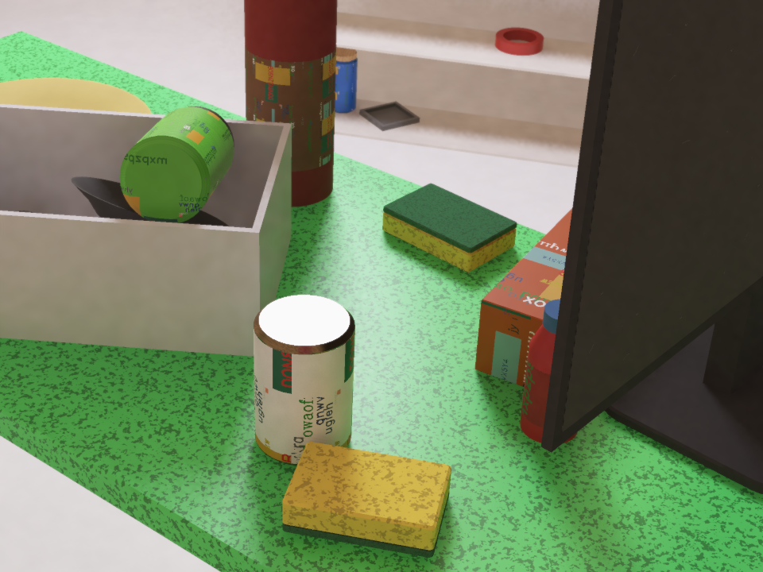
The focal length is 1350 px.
Input: Need depth of the can seen at (303, 376) from the camera. I need it in cm.
Output: approx. 96.1 cm
Input: How far from the surface at (89, 137) is the sponge seen at (367, 499) (cm)?
Output: approx. 49.3 cm
Input: Give the depth of the jar seen at (177, 164) relative to the camera. I need it in cm.
Output: approx. 108.0 cm
Input: What distance separates the surface at (79, 284) from the camera (cm)?
Output: approx. 110.0 cm
Input: Which of these two is further from the camera: the surface at (100, 164), the sponge seen at (367, 499)?
Output: the surface at (100, 164)
Input: Say the depth of the surface at (672, 367). I need it in cm.
Output: approx. 112.0 cm
